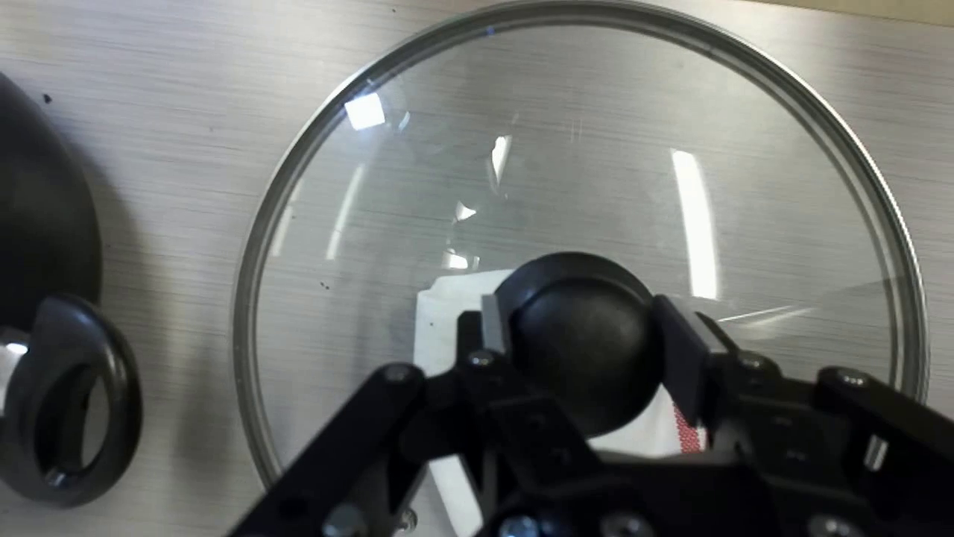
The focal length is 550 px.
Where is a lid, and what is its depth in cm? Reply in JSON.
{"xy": [568, 125], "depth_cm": 30.8}
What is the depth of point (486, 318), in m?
0.15
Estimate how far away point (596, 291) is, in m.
0.16
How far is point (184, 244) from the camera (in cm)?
31.2
